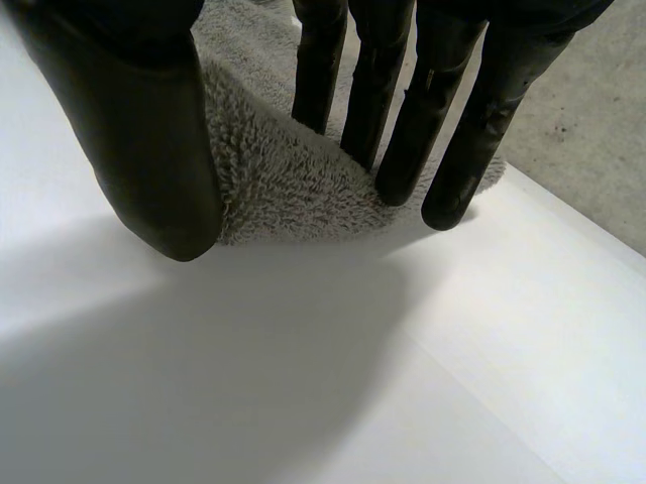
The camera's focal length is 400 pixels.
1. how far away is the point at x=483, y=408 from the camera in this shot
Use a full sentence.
The point at x=483, y=408 is at a depth of 13.0 centimeters.
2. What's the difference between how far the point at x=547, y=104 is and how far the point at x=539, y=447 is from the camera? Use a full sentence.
The depth of the point at x=547, y=104 exceeds that of the point at x=539, y=447 by 43.1 centimeters.
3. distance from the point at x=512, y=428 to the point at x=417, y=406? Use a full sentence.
A string stretched from the point at x=512, y=428 to the point at x=417, y=406 would measure 3.7 centimeters.
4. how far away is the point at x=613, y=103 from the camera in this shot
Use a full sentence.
The distance from the camera to the point at x=613, y=103 is 51.9 centimeters.
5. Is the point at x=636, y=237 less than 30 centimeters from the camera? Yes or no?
No
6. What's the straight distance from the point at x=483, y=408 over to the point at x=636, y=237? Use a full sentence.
The estimated distance from the point at x=636, y=237 to the point at x=483, y=408 is 55.4 centimeters.
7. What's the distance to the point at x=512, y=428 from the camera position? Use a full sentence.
The point at x=512, y=428 is at a depth of 13.0 centimeters.
